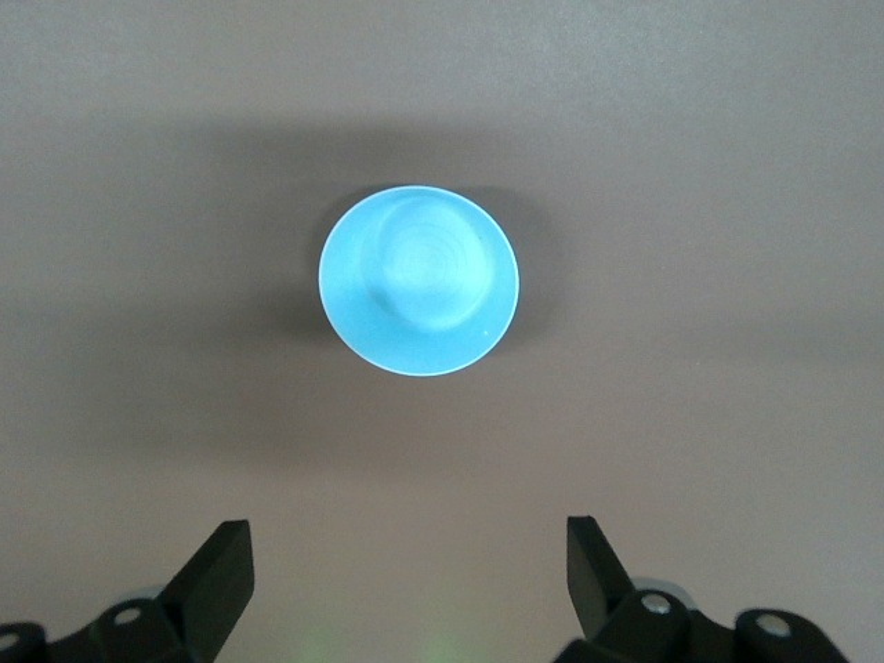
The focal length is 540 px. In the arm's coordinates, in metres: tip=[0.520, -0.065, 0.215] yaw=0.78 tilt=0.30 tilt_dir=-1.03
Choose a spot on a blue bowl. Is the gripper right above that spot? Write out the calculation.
Blue bowl: pixel (419, 279)
Spot straight below the gripper: (448, 293)
Gap right in the image ~ -0.020 m
Gap up in the image ~ 0.010 m
Image right, in the arm's axes = (cos(yaw), sin(yaw)) = (cos(0.78), sin(0.78)) = (0.711, 0.703)
Image up, in the arm's axes = (-sin(yaw), cos(yaw)) = (-0.703, 0.711)
Move = gap right * image right + gap up * image up = -0.020 * (0.711, 0.703) + 0.010 * (-0.703, 0.711) = (-0.021, -0.007) m
Target = tip + move = (0.520, -0.065) + (-0.021, -0.007) = (0.499, -0.072) m
Length of the move = sqrt((-0.021)**2 + (-0.007)**2) = 0.022 m
Lined up (within 0.02 m)? 0.022 >= 0.02, so no
